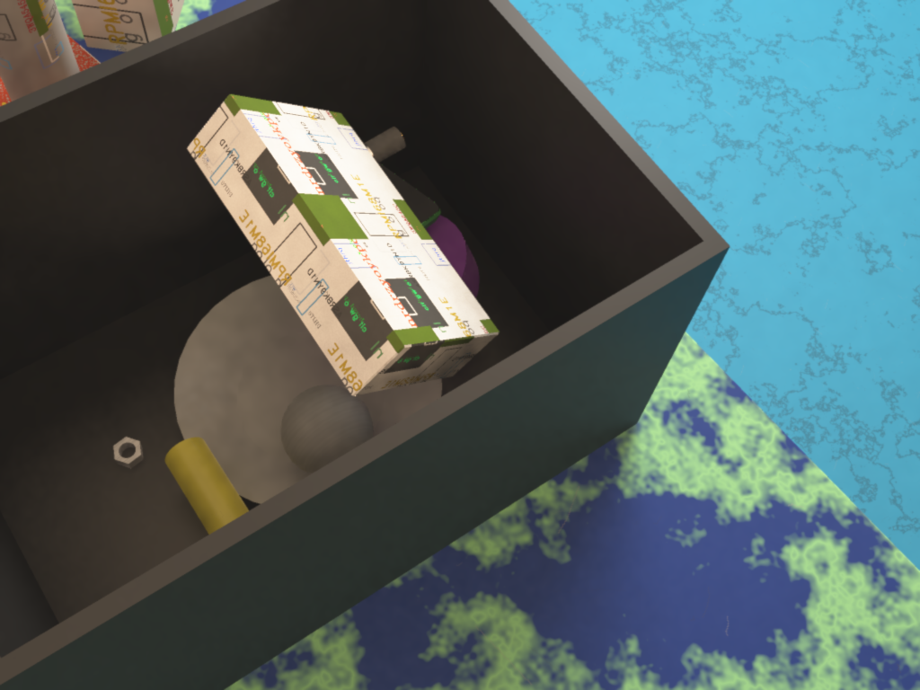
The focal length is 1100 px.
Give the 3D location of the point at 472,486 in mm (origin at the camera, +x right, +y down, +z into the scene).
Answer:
(7, 78, 608)

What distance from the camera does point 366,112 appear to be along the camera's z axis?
72.2cm

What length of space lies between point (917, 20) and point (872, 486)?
873mm

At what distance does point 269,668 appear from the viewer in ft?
2.117

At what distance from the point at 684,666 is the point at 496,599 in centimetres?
11.9

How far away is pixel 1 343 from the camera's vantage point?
685 mm

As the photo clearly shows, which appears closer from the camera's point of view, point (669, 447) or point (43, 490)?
point (43, 490)

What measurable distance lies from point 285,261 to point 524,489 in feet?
0.768

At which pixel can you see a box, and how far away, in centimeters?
(341, 244), 53.0 centimeters

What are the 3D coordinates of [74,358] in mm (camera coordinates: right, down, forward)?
(-254, 9, 725)

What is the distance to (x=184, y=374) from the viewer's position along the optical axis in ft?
2.301

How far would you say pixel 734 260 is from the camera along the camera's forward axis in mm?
1624

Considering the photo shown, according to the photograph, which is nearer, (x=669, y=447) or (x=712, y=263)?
(x=712, y=263)

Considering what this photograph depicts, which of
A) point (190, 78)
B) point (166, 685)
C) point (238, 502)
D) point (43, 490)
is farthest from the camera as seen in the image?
point (43, 490)

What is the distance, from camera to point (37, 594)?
626 mm

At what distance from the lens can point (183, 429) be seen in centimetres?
68.3

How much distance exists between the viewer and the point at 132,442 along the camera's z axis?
692 mm

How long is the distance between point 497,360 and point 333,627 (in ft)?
0.678
